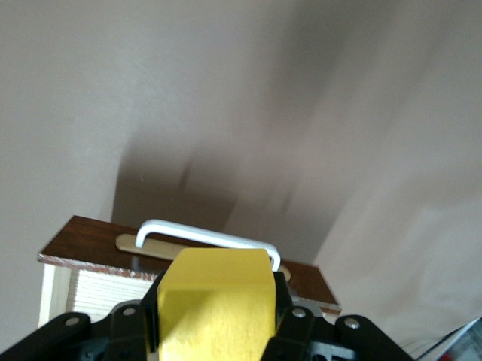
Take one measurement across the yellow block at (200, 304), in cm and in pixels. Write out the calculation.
Real size ≈ 4.8 cm
Opposite edges: (158, 304), (275, 304)
Size in the image = 275 − 158 = 117 px
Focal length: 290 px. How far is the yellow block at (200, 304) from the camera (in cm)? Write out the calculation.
Depth = focal length × real size / size in the image = 290 × 4.8 / 117 = 11.9 cm
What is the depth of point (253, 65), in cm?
37.8
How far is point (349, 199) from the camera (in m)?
0.478
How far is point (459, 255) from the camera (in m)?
0.553
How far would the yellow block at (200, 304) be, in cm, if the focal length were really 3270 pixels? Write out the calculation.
Depth = focal length × real size / size in the image = 3270 × 4.8 / 117 = 134.2 cm
